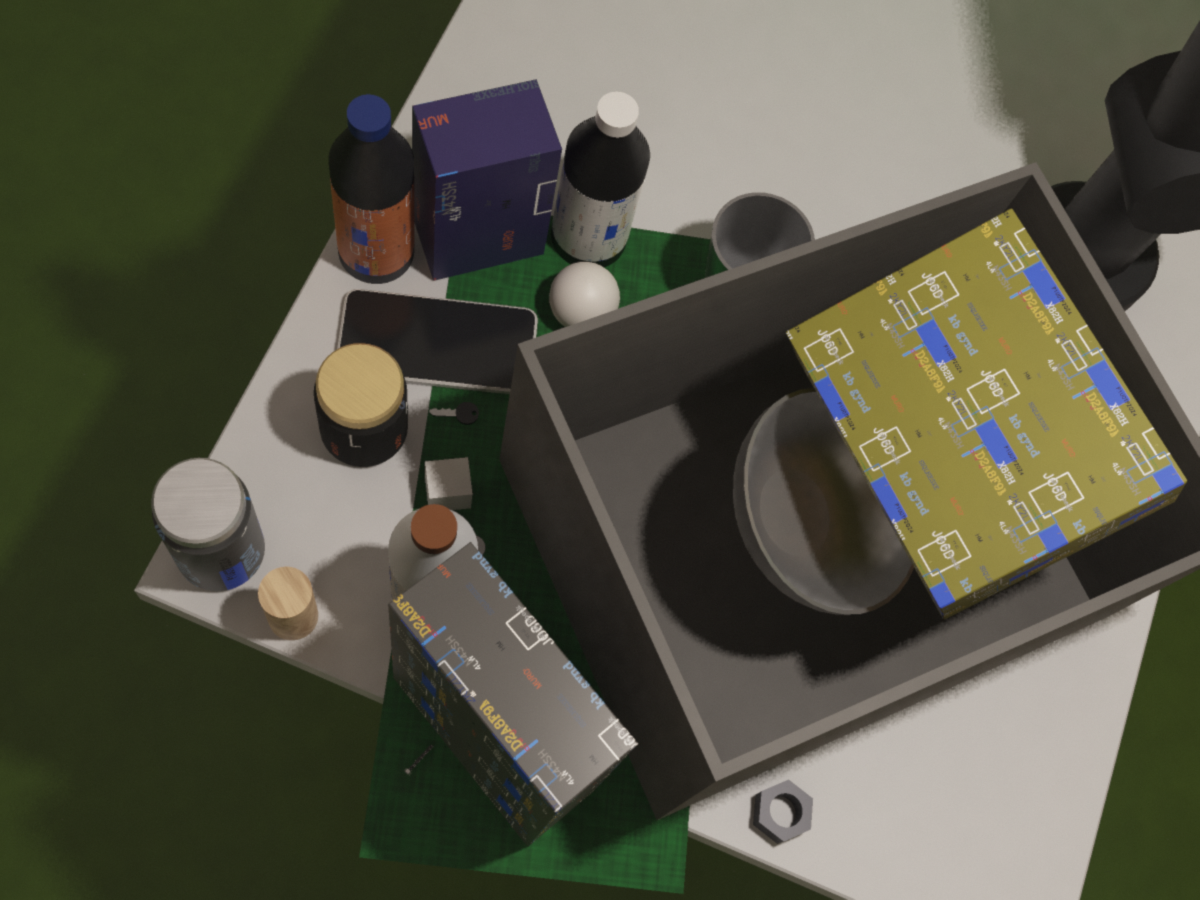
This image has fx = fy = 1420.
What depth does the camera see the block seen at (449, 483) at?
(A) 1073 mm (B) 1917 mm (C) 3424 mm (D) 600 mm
A
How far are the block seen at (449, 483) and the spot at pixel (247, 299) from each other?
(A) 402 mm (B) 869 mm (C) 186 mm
B
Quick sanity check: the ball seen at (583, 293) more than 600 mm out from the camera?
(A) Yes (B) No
A
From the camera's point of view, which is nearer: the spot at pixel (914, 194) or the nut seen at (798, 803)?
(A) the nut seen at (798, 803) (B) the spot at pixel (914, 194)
A
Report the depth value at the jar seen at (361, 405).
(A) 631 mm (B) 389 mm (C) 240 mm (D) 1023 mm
D
